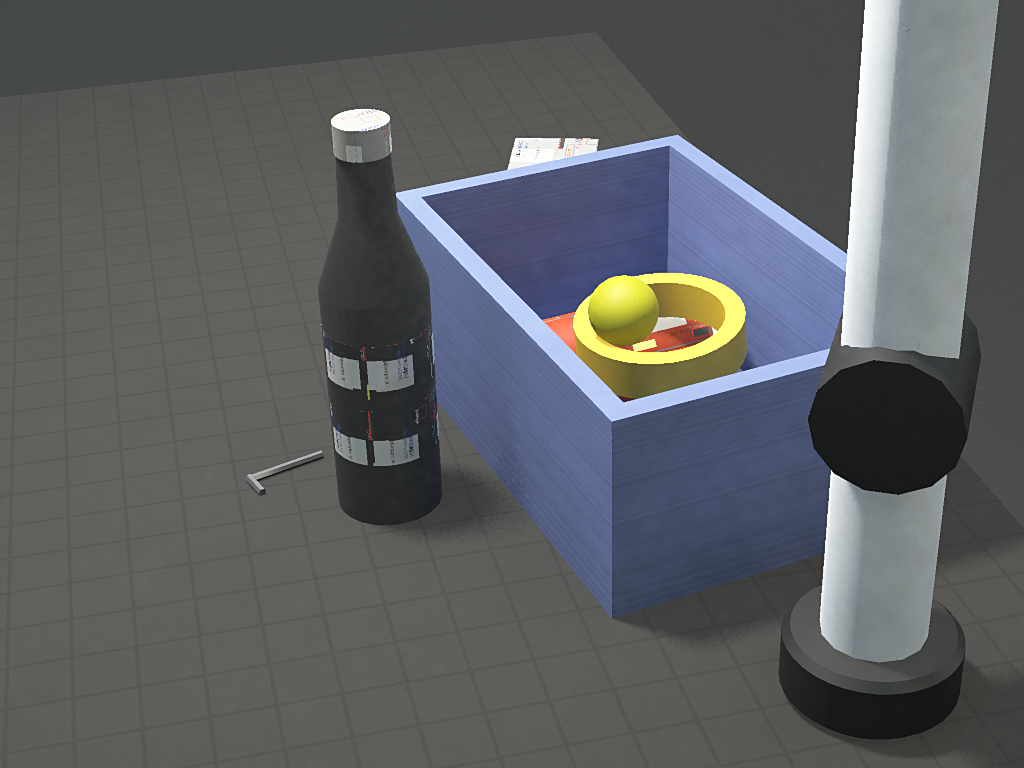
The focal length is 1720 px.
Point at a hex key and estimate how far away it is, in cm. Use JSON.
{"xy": [280, 469], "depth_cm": 101.5}
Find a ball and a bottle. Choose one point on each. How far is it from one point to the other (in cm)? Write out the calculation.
Ball: pixel (623, 310), depth: about 94.8 cm
Bottle: pixel (377, 337), depth: about 90.6 cm
Gap across the image: about 13.3 cm
Depth gap = 94.8 - 90.6 = 4.2 cm
Straight-line distance = sqrt(gap across the image^2 + depth gap^2) = sqrt(13.3^2 + 4.2^2) = 13.9 cm
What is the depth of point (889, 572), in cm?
77.3
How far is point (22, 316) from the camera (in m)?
1.20
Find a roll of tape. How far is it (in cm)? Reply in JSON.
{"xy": [678, 364], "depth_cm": 94.3}
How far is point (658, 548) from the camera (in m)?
0.88
